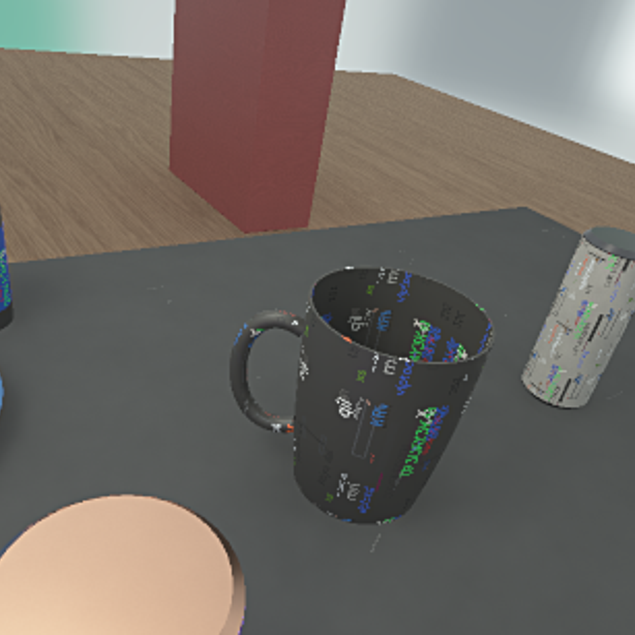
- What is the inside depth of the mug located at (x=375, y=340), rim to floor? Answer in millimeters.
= 111
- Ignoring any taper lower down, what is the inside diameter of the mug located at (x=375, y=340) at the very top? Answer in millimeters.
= 94
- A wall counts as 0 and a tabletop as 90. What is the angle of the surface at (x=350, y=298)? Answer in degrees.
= 1
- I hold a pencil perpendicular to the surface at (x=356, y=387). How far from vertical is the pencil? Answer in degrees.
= 88
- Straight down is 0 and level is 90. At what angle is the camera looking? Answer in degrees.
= 60
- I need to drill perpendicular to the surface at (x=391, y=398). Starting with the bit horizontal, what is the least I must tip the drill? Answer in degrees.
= 2
